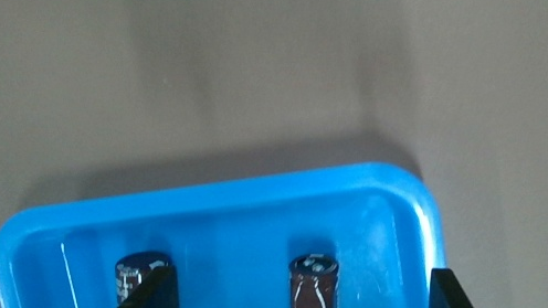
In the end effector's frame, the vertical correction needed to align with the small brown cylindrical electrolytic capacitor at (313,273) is 27 mm down.
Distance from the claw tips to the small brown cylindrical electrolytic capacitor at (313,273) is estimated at 82 mm.
